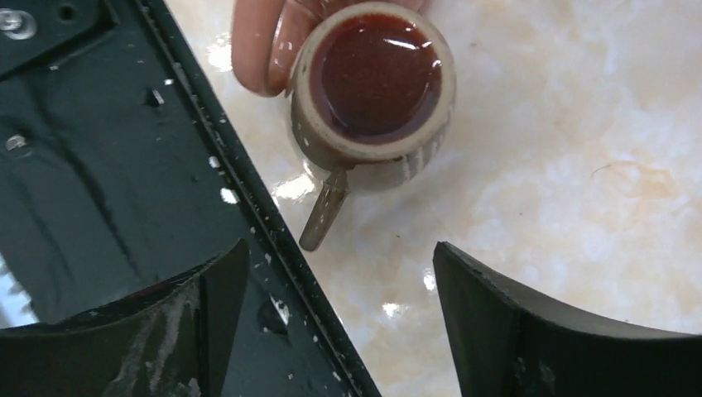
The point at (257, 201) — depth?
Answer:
Roughly 18.0 cm.
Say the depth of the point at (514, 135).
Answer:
Roughly 18.1 cm.
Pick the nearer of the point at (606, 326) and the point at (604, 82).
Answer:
The point at (606, 326).
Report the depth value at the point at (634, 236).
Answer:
Roughly 18.5 cm.
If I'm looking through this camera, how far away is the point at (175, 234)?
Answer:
Roughly 17.5 cm.
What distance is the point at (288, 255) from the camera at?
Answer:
Roughly 18.2 cm.
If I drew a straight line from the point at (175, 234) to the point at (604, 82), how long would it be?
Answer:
Roughly 22.9 cm.
